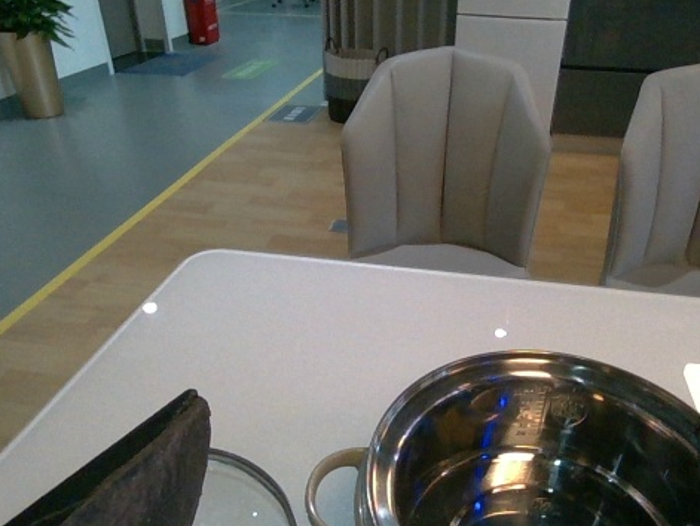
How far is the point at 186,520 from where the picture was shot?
92 millimetres

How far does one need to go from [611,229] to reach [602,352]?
0.739 meters

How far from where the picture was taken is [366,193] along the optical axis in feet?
4.718

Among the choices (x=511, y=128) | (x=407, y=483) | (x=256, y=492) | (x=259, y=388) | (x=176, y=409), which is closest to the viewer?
(x=176, y=409)

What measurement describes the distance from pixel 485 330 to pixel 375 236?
80.3 centimetres

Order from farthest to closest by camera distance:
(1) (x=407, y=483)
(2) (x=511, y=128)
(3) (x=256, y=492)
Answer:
(2) (x=511, y=128), (3) (x=256, y=492), (1) (x=407, y=483)

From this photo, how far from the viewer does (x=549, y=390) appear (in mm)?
426

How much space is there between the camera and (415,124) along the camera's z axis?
1421 mm

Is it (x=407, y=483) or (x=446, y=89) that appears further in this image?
(x=446, y=89)

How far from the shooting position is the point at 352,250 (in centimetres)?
150.1

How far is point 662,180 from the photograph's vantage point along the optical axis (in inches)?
50.28

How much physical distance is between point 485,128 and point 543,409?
105.5cm

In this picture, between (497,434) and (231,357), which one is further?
(231,357)

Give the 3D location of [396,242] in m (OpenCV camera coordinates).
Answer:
(0.121, -0.051, 1.543)

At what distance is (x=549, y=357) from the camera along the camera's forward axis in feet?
1.419

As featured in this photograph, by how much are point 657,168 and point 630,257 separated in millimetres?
210

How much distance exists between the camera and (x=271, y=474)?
0.532 metres

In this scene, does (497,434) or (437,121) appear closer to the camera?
(497,434)

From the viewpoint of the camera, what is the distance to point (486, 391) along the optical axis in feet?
1.385

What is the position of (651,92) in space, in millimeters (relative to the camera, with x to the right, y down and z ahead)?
(649, -367, 1241)

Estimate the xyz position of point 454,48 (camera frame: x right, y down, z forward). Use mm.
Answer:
(248, -508, 1411)

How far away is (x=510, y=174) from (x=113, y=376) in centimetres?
99.6

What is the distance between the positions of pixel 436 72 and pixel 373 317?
2.752 feet
